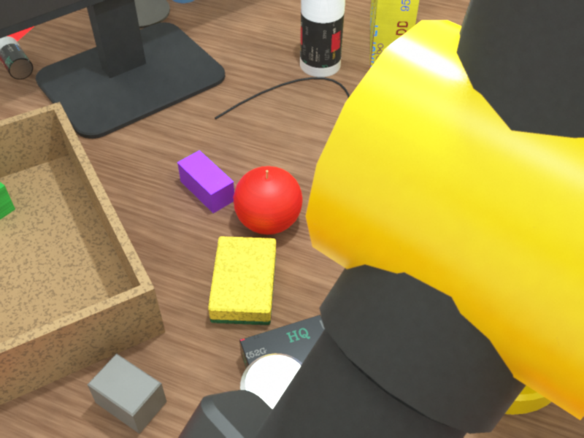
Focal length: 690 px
**Question:** Which is nearer in depth, the sponge at (243,281) or the point at (36,149)?
(a) the sponge at (243,281)
(b) the point at (36,149)
**Answer:** a

**Question:** what's the real distance the sponge at (243,281) to the block at (128,393)
(a) 89 millimetres
(b) 160 millimetres
(c) 286 millimetres
**Answer:** b

**Question:** Give me the difference in range between the point at (144,101) and the block at (128,393), the first being farther.
(a) 302 millimetres
(b) 139 millimetres
**Answer:** a

**Question:** Say the depth of the battery at (14,58).
(a) 924 millimetres
(b) 1828 millimetres
**Answer:** a

**Question:** I want to know how far the point at (247,350) is from the camera.
(a) 969 millimetres
(b) 640 millimetres
**Answer:** b

**Question:** How far does the camera sit from the point at (580,331)?
(a) 358 millimetres
(b) 659 millimetres
(c) 106 millimetres
(d) 195 millimetres
**Answer:** d

**Question:** Tell me how far it is between the battery at (14,58) and the point at (580,331).
(a) 1411 millimetres
(b) 2230 millimetres
(c) 893 millimetres
(d) 3523 millimetres
**Answer:** c

